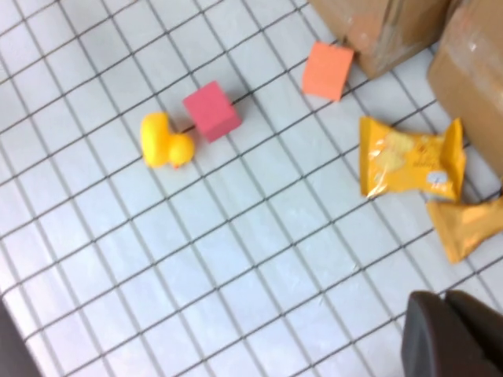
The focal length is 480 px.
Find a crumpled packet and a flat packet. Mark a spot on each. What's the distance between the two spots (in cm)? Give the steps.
Crumpled packet: at (471, 228), depth ≈ 39.3 cm
Flat packet: at (409, 156), depth ≈ 40.8 cm
Difference in the image plane ≈ 7.5 cm
Depth difference = 40.8 - 39.3 = 1.5 cm
Total distance = √(difference in the image plane² + depth difference²) = √(7.5² + 1.5²) = 7.6 cm
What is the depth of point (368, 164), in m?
0.42
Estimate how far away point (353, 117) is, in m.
0.45
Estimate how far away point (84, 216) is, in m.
0.46
